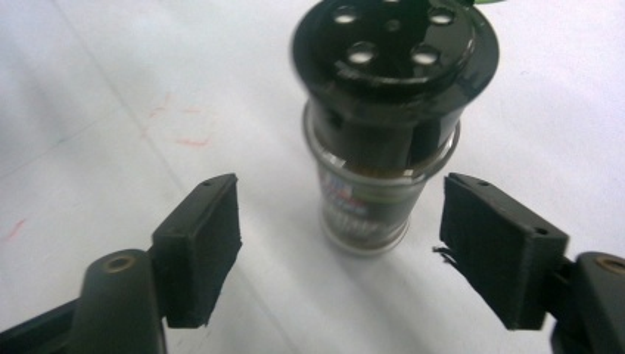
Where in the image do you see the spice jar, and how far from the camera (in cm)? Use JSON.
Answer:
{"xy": [383, 155], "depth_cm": 7.2}

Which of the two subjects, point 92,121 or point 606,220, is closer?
point 606,220

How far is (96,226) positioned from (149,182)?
3.4cm

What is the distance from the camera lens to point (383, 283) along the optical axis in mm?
140

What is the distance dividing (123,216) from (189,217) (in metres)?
0.120

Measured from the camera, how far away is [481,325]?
130mm

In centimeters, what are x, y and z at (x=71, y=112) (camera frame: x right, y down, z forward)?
(-15.4, -4.1, 20.4)

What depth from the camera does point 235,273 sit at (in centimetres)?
14.8

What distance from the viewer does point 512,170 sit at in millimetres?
161

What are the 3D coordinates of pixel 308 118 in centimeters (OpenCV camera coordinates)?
(-0.1, -1.5, 8.5)

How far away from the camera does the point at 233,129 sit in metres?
0.187

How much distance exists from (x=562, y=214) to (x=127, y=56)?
277 millimetres

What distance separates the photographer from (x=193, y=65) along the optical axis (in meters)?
0.214

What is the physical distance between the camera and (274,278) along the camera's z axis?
0.145 m

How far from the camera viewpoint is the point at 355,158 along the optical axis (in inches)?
3.00

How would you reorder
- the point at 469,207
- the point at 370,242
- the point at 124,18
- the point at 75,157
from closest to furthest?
the point at 469,207, the point at 370,242, the point at 75,157, the point at 124,18

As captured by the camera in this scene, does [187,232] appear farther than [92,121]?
No

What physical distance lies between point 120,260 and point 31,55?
258mm
